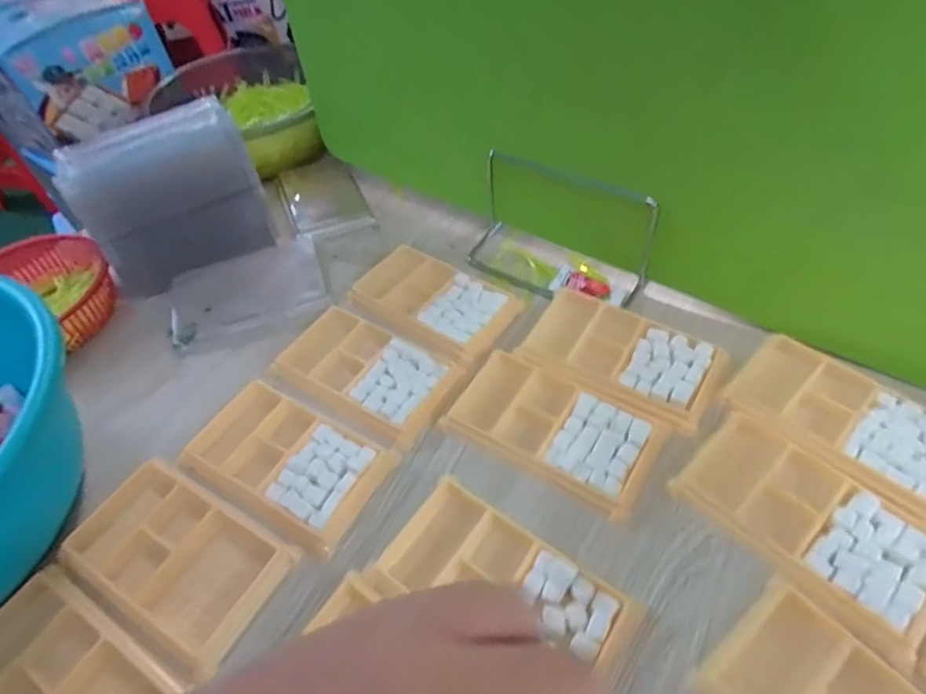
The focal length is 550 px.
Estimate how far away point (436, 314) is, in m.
0.457
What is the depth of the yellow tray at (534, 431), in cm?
37.3
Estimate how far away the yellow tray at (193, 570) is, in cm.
34.6
